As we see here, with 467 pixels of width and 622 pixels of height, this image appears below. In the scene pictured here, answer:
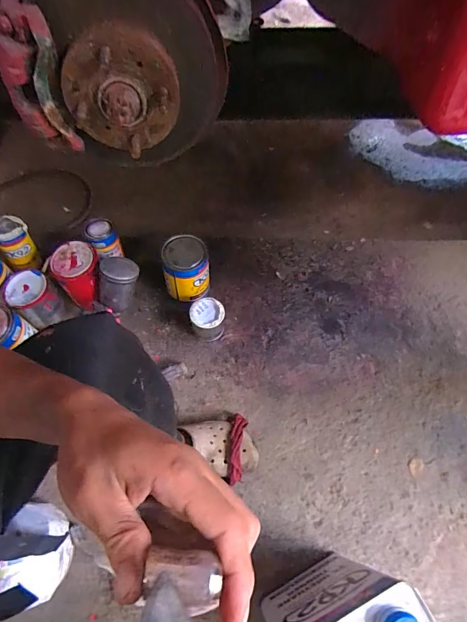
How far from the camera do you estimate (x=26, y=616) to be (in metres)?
0.559

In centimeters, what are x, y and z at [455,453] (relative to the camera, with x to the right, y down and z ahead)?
(45.5, 29.5, 73.9)

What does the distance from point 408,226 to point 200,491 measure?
4.344 ft

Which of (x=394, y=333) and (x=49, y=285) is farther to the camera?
(x=394, y=333)

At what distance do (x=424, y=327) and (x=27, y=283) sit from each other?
0.938 m

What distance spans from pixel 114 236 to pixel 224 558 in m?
0.823

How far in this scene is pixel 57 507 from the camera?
645 mm

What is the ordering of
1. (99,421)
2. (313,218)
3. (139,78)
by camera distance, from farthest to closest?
(313,218) → (139,78) → (99,421)

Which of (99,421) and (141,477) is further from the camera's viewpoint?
(99,421)

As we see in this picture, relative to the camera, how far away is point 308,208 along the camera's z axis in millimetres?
1332

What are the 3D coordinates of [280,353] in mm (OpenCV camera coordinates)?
(109, 103, 839)

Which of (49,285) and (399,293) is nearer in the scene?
(49,285)

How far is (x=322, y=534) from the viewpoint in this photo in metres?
0.643

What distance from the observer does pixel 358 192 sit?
1.379 meters

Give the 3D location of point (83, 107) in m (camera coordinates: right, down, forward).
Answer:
(-0.184, -0.248, 0.447)

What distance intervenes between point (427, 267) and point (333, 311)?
31.8cm

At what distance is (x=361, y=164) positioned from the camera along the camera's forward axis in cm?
148.1

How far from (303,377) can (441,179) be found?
3.588 feet

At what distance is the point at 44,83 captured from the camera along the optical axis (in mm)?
417

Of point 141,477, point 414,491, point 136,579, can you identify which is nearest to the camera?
point 136,579

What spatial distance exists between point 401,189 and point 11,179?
4.772ft

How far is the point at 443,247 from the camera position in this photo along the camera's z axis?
3.533 feet

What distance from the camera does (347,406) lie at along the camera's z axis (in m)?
0.777
